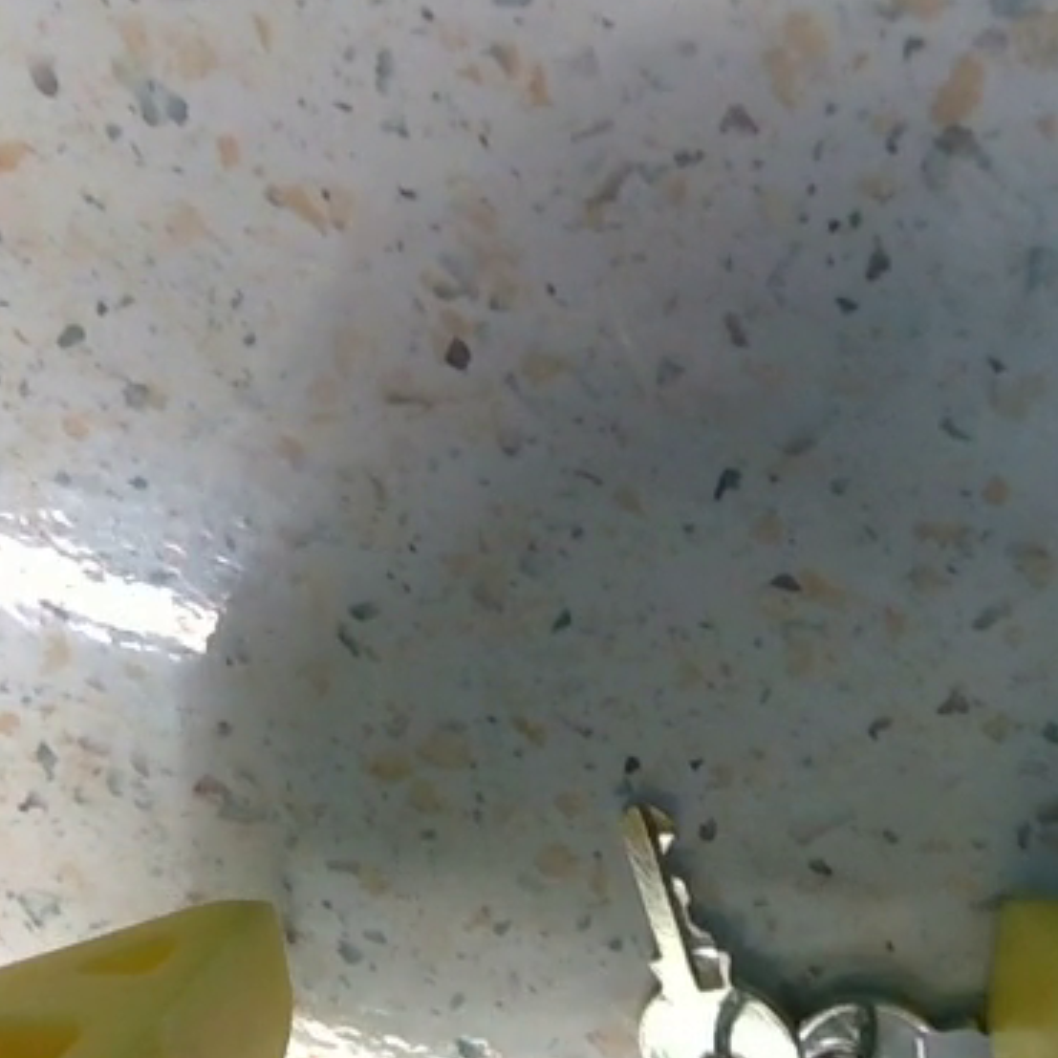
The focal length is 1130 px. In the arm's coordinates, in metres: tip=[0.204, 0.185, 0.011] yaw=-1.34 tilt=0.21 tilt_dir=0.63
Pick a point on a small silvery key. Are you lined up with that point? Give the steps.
Small silvery key: pixel (669, 907)
Going straight down, the gripper lands at: (639, 936)
Offset right in the picture: about 0.003 m
Offset up in the picture: about 0.002 m
Picture right, in the arm's axes = (cos(yaw), sin(yaw)) = (cos(-1.34), sin(-1.34)) = (0.229, -0.973)
Picture up, in the arm's axes = (-sin(yaw), cos(yaw)) = (0.973, 0.229)
Move = offset right * picture right + offset up * picture up = 0.003 * (0.229, -0.973) + 0.002 * (0.973, 0.229) = (0.003, -0.002) m
New position = tip + move = (0.204, 0.185) + (0.003, -0.002) = (0.207, 0.183) m
Distance to move = sqrt(0.003^2 + (-0.002)^2) = 0.004 m
Lined up (within 0.02 m)? 0.004 < 0.02, so yes
